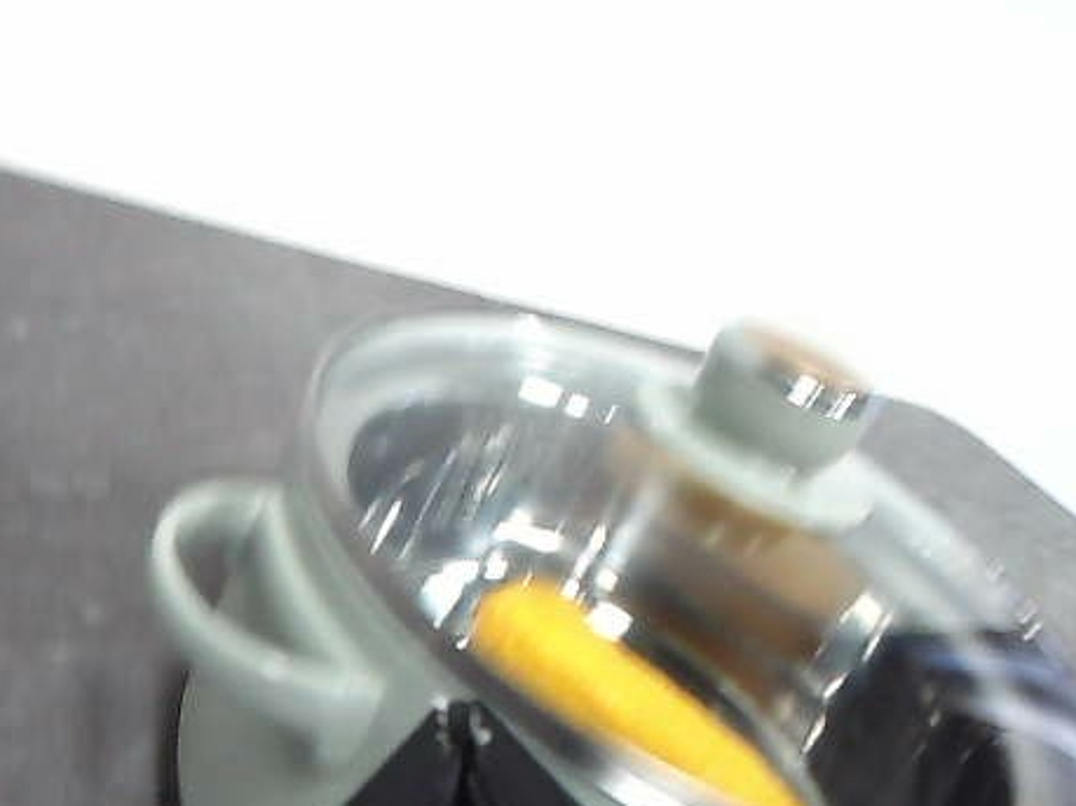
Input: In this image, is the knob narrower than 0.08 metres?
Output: Yep
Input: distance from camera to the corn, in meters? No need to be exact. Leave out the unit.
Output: 0.33
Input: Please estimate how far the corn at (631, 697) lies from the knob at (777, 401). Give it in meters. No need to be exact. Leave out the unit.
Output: 0.11
